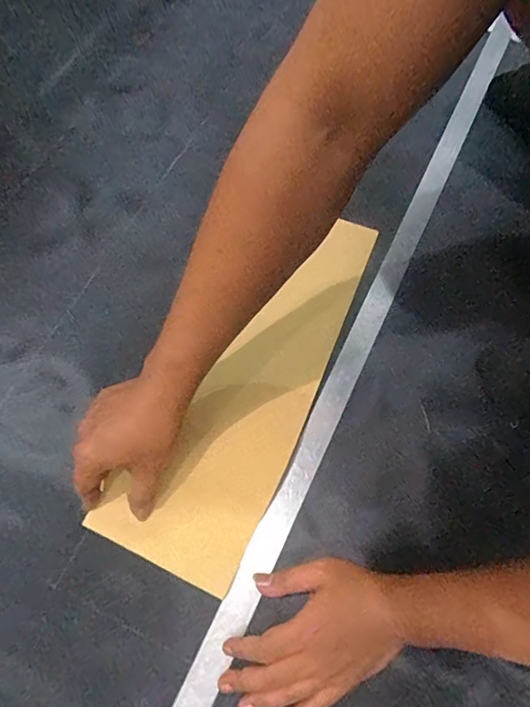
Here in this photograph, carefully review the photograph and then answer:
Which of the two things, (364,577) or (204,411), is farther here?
(204,411)

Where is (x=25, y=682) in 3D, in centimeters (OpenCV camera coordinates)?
(-24.8, 34.1, 47.3)

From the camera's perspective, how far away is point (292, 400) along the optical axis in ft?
1.545

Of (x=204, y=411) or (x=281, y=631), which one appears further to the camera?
(x=204, y=411)

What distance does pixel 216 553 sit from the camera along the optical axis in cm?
42.5

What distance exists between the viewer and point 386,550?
450 millimetres

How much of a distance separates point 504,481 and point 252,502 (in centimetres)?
25.5

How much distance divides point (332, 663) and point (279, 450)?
184 mm

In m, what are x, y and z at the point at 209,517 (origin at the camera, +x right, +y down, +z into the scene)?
(-0.053, 0.156, 0.432)

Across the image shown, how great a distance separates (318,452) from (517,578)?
200mm

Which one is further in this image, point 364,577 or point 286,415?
point 286,415

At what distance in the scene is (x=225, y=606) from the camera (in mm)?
410

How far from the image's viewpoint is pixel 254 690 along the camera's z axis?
1.203 feet

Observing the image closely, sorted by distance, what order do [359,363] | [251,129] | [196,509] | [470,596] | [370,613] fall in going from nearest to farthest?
[251,129], [470,596], [370,613], [196,509], [359,363]

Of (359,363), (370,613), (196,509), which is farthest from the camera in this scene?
(359,363)

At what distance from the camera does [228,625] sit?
403 mm

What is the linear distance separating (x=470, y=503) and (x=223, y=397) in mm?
273

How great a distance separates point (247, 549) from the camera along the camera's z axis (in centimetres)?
42.5

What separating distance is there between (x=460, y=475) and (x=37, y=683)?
0.487 metres

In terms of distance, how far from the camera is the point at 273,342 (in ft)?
1.637

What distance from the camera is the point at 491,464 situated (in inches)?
17.96

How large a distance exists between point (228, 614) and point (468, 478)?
0.270 m

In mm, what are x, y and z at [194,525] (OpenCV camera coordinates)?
(-67, 163, 432)
